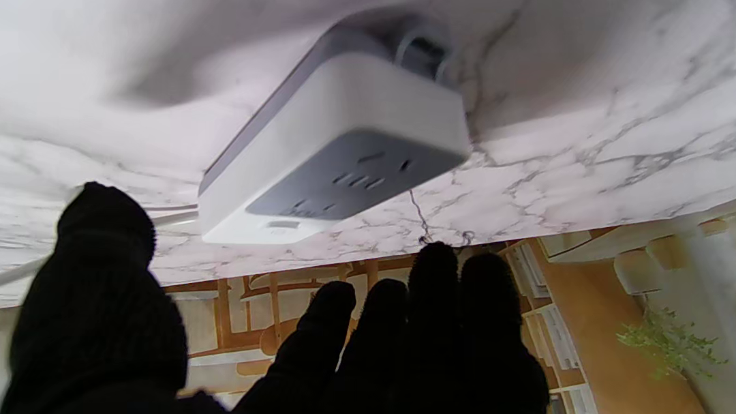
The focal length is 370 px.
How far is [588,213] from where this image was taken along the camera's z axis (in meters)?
0.342

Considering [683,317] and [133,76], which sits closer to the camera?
[133,76]

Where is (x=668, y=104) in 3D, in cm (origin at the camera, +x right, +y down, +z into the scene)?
(11.8, -4.0, 15.9)

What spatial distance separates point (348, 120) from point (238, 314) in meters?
0.638

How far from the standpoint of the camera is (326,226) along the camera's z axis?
0.157m

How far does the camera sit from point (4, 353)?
0.629 meters

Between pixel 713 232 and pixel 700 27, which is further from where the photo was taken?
pixel 713 232

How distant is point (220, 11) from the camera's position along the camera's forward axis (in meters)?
0.081

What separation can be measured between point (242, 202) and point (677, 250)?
83.5 cm

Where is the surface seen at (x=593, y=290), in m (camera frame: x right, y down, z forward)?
(0.397, 0.148, 0.684)

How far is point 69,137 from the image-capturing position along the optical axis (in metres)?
0.115

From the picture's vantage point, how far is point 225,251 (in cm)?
30.3

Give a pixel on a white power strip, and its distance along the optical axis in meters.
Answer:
[334, 149], 0.091 meters

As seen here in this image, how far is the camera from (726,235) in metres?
0.682

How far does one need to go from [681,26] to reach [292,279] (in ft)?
2.054

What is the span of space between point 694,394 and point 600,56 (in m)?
0.701

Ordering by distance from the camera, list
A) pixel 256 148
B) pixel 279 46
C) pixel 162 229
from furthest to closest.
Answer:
1. pixel 162 229
2. pixel 256 148
3. pixel 279 46

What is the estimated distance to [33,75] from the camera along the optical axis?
88mm
